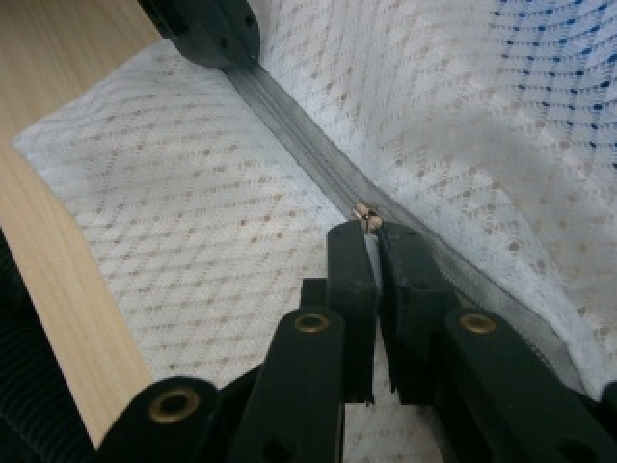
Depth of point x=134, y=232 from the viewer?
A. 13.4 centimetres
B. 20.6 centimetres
A.
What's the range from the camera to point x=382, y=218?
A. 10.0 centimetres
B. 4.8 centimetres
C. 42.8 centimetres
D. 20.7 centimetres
A.
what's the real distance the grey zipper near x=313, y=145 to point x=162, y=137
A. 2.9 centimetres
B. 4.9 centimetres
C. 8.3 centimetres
B.
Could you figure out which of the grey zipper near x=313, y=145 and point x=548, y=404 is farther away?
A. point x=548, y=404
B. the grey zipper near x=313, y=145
B.
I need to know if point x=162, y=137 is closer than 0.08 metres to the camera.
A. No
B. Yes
A.
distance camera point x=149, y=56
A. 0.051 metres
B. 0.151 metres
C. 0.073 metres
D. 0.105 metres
B.
